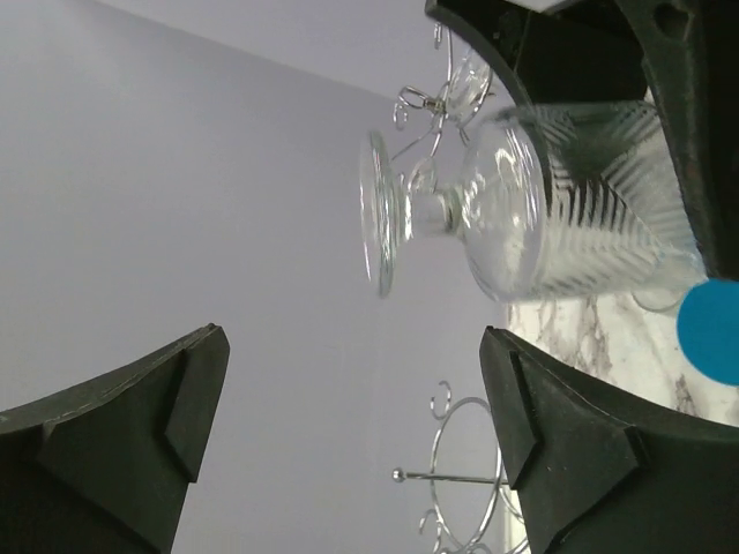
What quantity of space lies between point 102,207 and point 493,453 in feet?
2.473

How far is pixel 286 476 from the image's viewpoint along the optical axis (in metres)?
0.659

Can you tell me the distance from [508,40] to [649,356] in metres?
0.501

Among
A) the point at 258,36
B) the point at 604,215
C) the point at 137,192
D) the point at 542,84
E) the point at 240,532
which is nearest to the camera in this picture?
the point at 604,215

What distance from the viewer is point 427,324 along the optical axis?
2.663 feet

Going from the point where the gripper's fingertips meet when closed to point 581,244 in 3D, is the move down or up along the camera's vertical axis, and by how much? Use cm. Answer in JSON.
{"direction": "up", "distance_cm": 3.1}

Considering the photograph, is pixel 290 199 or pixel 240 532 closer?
pixel 240 532

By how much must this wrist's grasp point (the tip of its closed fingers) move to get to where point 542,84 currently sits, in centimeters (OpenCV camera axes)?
(7.5, -9.9, 3.4)

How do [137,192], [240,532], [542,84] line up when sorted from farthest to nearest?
[137,192] → [240,532] → [542,84]

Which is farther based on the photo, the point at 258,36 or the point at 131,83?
the point at 258,36

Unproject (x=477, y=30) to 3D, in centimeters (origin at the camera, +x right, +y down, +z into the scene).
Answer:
(4.0, -9.8, 17.4)

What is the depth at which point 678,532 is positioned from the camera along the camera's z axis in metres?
0.059

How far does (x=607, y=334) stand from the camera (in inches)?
24.17

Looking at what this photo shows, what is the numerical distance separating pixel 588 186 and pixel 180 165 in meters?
0.757

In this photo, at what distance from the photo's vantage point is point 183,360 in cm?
11.5

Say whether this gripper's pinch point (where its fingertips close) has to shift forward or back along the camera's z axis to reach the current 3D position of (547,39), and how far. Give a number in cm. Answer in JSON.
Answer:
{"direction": "forward", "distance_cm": 3.1}

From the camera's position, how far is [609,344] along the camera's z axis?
60.8 centimetres

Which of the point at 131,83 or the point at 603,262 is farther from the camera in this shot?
the point at 131,83

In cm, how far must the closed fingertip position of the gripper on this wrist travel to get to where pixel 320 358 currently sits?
59.6

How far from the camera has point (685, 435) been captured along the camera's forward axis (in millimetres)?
62

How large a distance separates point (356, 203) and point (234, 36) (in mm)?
397

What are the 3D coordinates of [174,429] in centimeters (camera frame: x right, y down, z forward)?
(-4.8, 3.6, 10.9)

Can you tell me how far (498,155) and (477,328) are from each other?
2.379 ft

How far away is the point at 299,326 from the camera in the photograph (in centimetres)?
73.7

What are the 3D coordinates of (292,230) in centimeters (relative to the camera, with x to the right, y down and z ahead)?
(-14.0, -9.1, 78.6)

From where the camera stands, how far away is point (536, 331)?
76.2 centimetres

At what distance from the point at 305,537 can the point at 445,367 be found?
0.346m
